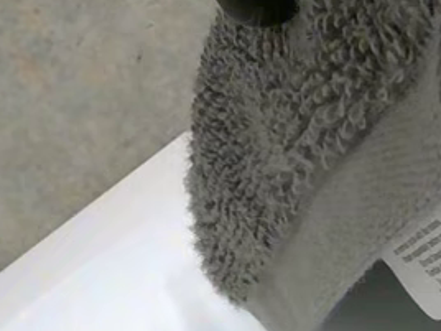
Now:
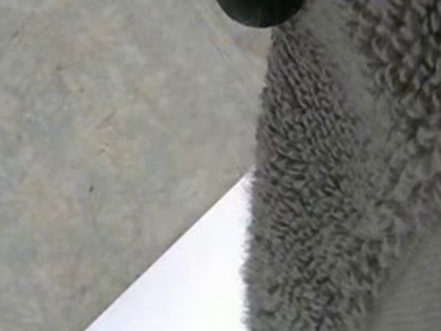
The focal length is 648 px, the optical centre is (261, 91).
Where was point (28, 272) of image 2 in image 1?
[80, 123]
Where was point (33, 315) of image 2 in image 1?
[83, 159]
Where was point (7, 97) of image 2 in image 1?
out of view
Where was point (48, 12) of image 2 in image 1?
out of view
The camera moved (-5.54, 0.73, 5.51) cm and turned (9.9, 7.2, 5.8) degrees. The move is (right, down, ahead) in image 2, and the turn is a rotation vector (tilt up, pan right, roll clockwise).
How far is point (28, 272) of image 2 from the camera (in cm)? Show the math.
Match in image 1: (80, 123)
Lens distortion: small
Without the rotation = (80, 123) rotated by (-9.9, -7.2, -5.8) degrees = (-7, 265)
Parallax in x = -7 - 28 = -35 px
Pixels from centre = -7 - 261 = -268 px
Depth = (focal length · move right - pixels from centre · move ahead) / parallax = (648 · (-5.54) - (-268) · 5.51) / (-35) = (-3589.92 - (-1476.68)) / (-35) = -2113.24 / (-35) = 60.4 cm
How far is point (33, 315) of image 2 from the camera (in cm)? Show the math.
Match in image 1: (83, 159)
Lens distortion: small
Without the rotation = (83, 159) rotated by (-9.9, -7.2, -5.8) degrees = (-2, 305)
Parallax in x = -2 - 33 = -35 px
Pixels from centre = -2 - 261 = -263 px
Depth = (focal length · move right - pixels from centre · move ahead) / parallax = (648 · (-5.54) - (-263) · 5.51) / (-35) = (-3589.92 - (-1449.13)) / (-35) = -2140.79 / (-35) = 61.2 cm
